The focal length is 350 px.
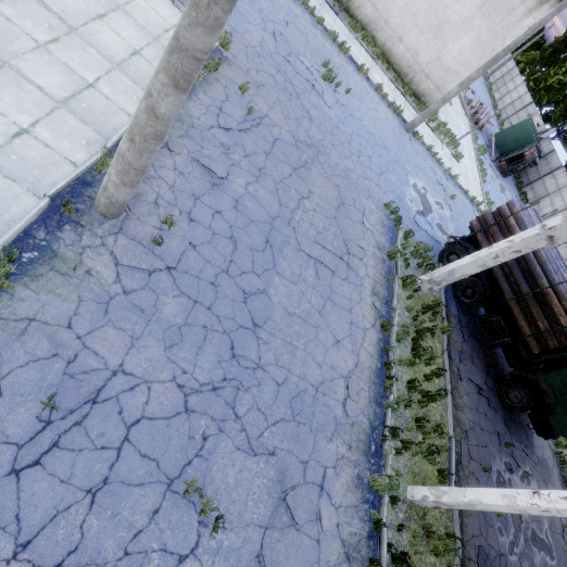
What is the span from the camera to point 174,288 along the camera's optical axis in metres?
6.79

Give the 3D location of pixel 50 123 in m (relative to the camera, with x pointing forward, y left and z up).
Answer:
(6.51, 4.32, 2.97)

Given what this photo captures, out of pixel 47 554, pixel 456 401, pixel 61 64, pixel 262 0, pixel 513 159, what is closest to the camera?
pixel 47 554

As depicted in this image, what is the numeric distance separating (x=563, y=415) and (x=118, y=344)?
14.8 metres

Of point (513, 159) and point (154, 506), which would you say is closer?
point (154, 506)

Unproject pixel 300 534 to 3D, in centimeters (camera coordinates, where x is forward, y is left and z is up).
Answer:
(645, -32, -471)

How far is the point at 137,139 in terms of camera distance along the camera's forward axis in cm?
500

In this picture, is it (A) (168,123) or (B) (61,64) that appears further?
(B) (61,64)

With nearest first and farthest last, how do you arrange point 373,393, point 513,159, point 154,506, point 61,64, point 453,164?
point 154,506
point 61,64
point 373,393
point 453,164
point 513,159

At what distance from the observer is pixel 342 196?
12.3 m

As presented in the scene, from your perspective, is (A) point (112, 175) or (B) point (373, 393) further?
(B) point (373, 393)

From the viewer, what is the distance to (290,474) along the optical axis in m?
6.81

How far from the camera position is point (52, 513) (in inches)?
176

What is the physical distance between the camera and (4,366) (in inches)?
185

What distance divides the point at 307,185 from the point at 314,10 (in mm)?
11557

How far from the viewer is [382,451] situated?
8.66 m

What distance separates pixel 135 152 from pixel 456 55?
76.3 ft

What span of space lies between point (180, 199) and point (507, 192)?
32.5 meters

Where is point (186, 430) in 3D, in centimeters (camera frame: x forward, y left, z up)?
(590, 165, -251)

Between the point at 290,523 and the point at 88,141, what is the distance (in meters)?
8.25

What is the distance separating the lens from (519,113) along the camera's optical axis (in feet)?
141

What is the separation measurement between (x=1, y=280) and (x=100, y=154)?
3082 millimetres

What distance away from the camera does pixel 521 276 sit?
506 inches
